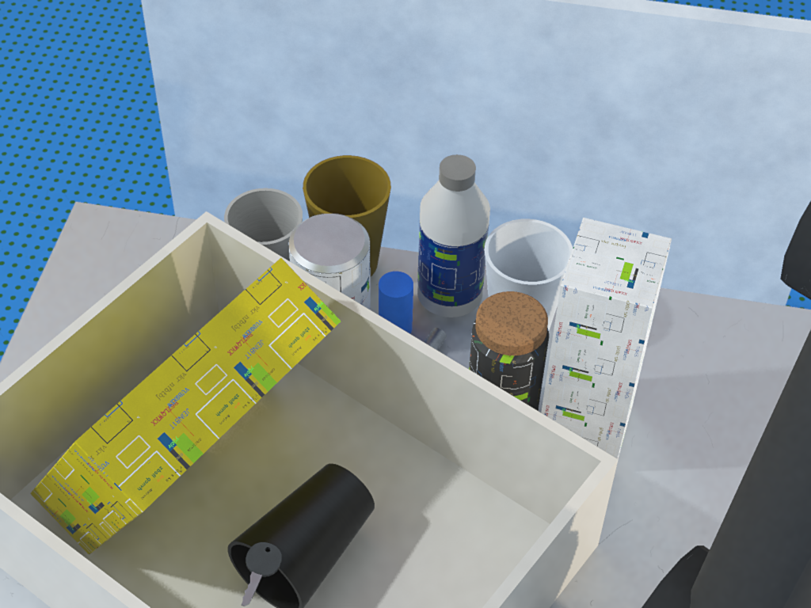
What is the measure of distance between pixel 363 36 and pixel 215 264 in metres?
0.376

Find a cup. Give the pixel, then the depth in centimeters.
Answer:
(527, 260), 122.5 centimeters

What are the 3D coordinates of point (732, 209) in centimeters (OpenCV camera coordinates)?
(35.9, -10.4, 154.4)

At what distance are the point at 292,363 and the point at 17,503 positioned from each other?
0.267m

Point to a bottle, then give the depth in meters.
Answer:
(453, 241), 1.177 meters

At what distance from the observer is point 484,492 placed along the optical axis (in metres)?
1.131

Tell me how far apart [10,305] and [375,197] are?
1.276m

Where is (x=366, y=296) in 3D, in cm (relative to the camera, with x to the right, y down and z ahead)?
(-3.3, -0.6, 117.9)

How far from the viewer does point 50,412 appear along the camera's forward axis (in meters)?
1.106

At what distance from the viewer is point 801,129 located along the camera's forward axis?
1443mm

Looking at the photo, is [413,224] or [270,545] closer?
[270,545]

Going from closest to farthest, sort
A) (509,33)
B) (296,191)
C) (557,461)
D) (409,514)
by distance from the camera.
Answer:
1. (557,461)
2. (409,514)
3. (509,33)
4. (296,191)

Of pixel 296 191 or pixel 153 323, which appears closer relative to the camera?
pixel 153 323

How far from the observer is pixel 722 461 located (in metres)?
1.157

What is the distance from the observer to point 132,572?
1.079m

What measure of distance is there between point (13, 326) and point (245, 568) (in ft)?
4.525

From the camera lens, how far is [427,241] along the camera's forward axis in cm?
119.3

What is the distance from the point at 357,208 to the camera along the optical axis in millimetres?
1277

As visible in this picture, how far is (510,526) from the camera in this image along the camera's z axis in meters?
1.111
